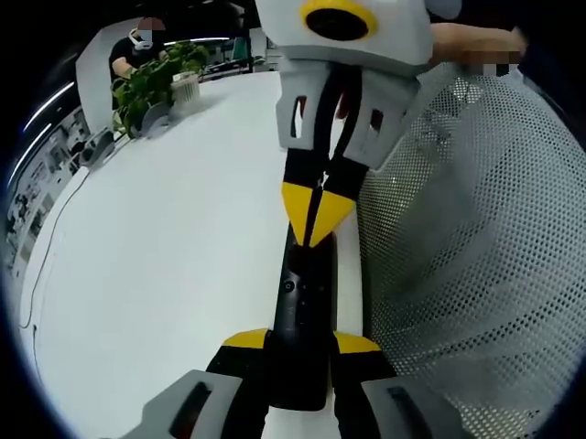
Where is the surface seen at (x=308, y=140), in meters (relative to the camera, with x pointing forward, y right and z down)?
(0.105, 0.003, -0.057)

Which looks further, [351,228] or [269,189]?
[269,189]

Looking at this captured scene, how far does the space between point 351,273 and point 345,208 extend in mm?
61

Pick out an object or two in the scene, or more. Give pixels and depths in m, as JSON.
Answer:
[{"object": "white pot", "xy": [186, 90], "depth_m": 0.350}, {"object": "broad white table", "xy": [165, 247], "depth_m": 0.162}, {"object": "long slim black remote control", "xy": [302, 311], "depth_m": 0.125}]

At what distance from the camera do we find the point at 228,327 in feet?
0.41

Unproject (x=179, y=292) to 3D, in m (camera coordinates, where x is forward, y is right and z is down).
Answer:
(0.138, -0.106, 0.048)

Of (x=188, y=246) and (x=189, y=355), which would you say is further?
(x=188, y=246)

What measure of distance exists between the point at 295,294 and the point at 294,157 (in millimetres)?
91

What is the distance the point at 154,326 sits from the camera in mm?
116

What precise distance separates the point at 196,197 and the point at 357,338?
0.22 meters

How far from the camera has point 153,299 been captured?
0.13 m

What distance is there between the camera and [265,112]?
371 millimetres

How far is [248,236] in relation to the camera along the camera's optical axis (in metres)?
0.17

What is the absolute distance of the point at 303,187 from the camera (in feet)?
0.39

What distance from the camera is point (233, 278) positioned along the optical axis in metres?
0.15

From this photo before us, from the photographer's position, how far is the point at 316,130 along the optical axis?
4.01 inches

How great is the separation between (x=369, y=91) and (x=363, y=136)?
0.03 metres

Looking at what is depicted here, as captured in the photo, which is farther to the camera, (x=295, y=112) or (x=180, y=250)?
(x=180, y=250)
